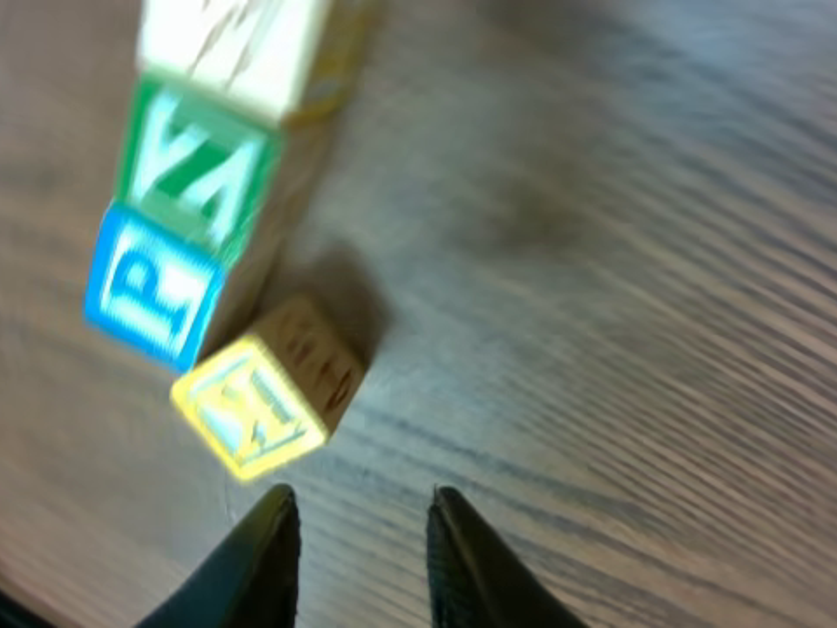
What's the camera depth reading for the pale yellow block at (265, 395)? I need it in cm.
=> The camera is 12.4 centimetres from the pale yellow block at (265, 395).
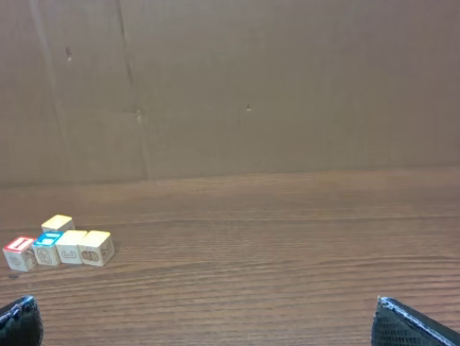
What's the camera depth reading for the whitish block at (18, 251)? I need it in cm.
=> The camera is 41.3 centimetres from the whitish block at (18, 251).
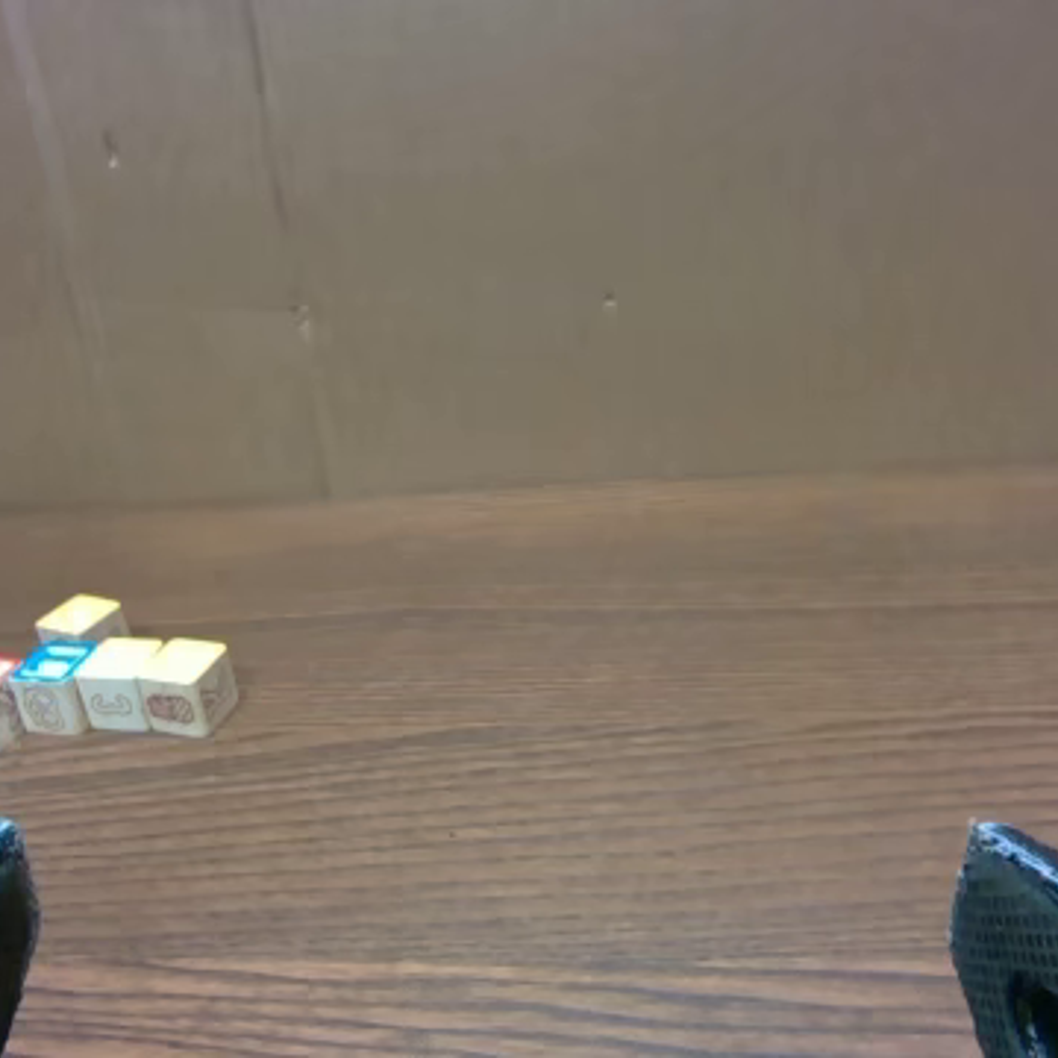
What's the camera depth reading for the pale yellow block at (186, 677)? I need it in cm.
=> The camera is 41.3 centimetres from the pale yellow block at (186, 677).
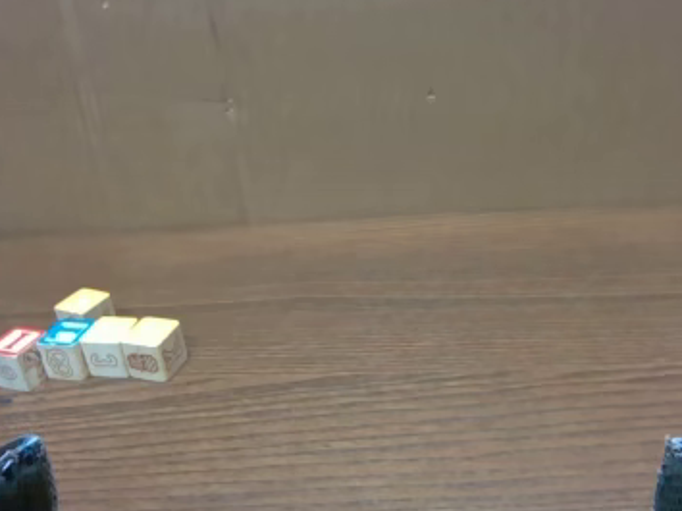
What's the camera depth reading for the pale yellow block at (153, 348)? I need it in cm.
=> The camera is 41.0 centimetres from the pale yellow block at (153, 348).
